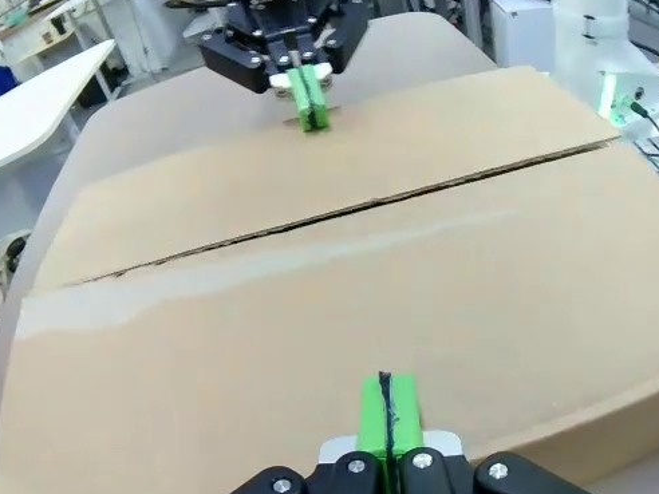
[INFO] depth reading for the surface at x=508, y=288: 18.4 centimetres.
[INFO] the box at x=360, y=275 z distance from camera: 20.4 centimetres.
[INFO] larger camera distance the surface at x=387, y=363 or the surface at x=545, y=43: The surface at x=545, y=43.
